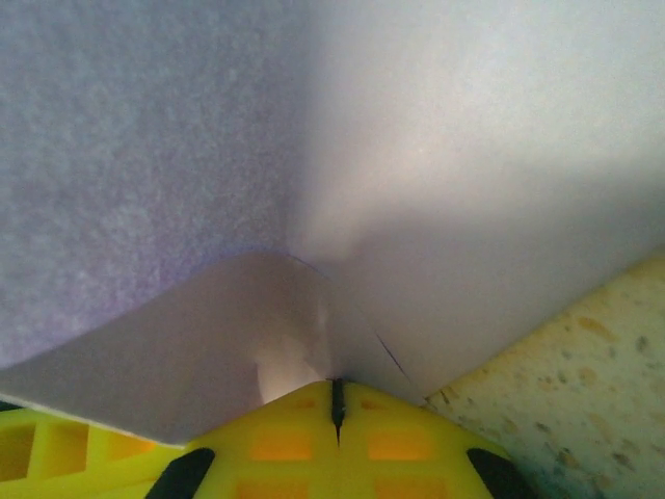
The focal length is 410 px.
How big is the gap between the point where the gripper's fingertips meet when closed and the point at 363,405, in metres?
0.018

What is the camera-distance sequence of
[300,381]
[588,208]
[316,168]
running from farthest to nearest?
1. [300,381]
2. [316,168]
3. [588,208]

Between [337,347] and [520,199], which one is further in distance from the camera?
[337,347]

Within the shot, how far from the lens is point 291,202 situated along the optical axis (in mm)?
67

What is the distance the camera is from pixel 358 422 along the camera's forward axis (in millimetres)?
70

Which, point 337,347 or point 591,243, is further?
point 337,347

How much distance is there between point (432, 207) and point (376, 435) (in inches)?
1.54

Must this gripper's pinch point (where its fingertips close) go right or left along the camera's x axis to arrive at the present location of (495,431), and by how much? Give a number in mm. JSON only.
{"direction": "right", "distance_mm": 24}

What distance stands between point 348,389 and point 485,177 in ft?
0.179

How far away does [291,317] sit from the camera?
8.1 cm

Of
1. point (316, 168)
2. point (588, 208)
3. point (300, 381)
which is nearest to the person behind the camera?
point (588, 208)

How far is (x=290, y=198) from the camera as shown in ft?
0.217

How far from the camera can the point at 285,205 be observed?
2.64 inches

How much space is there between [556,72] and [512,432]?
0.161 feet

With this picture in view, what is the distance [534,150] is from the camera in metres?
0.042

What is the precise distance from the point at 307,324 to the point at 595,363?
0.163 ft

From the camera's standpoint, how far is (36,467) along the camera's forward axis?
78mm

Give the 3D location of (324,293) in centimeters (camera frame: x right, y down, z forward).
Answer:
(-0.2, 0.7, 7.6)

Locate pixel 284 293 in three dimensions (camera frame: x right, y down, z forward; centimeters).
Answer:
(-1.0, 0.8, 7.8)

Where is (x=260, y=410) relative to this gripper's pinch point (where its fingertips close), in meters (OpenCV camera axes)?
(-0.015, -0.006, -0.018)

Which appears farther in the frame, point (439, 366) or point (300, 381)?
point (300, 381)

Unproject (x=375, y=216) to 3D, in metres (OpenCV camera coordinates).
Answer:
(0.006, -0.006, 0.061)

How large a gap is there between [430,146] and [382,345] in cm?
3.7

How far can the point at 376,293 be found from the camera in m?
0.067

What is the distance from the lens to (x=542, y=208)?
0.043 metres
